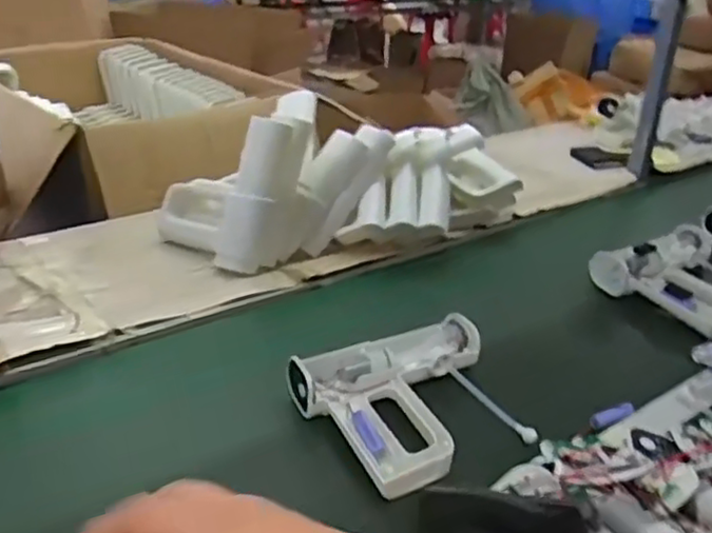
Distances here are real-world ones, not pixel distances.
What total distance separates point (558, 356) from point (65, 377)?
0.55m

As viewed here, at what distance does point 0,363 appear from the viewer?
745 millimetres

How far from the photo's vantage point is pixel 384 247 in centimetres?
105.6

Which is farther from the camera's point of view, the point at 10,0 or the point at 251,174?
the point at 10,0

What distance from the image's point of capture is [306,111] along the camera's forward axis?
109.5 centimetres

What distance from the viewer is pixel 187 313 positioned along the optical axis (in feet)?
2.93

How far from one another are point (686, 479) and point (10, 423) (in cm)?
59.3

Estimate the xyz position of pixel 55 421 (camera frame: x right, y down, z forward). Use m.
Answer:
(-0.302, 0.156, 0.722)

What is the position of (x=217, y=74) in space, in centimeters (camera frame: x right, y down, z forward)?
(-31.3, -43.6, 162.5)

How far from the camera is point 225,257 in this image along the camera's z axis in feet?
3.22

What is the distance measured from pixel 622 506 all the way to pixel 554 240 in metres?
0.73

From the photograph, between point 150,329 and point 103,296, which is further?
point 103,296

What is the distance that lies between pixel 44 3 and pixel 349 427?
6.562 feet

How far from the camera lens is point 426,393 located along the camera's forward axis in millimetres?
762

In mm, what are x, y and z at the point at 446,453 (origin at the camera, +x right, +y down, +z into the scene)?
(81, 168, 645)

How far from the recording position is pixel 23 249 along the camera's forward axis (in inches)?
40.26

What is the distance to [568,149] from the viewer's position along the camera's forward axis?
1602 millimetres

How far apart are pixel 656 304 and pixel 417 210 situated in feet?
1.14

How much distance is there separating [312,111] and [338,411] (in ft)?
1.83

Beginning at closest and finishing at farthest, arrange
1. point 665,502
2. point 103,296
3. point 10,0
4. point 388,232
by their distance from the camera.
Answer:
1. point 665,502
2. point 103,296
3. point 388,232
4. point 10,0

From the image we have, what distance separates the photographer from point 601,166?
4.903 feet

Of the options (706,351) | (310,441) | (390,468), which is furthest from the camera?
(706,351)

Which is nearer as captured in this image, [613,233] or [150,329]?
[150,329]
